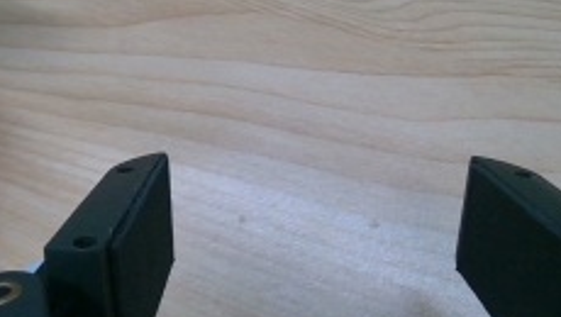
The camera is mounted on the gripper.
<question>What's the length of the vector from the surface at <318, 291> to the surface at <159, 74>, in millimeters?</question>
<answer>85 mm</answer>
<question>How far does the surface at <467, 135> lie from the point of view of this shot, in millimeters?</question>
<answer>144 mm</answer>
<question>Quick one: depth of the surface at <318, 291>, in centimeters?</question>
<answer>12.3 cm</answer>
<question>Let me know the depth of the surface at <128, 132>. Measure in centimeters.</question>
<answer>15.3 cm</answer>
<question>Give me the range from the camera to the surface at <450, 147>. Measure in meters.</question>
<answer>0.142 m</answer>
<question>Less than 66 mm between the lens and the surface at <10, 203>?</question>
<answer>No</answer>
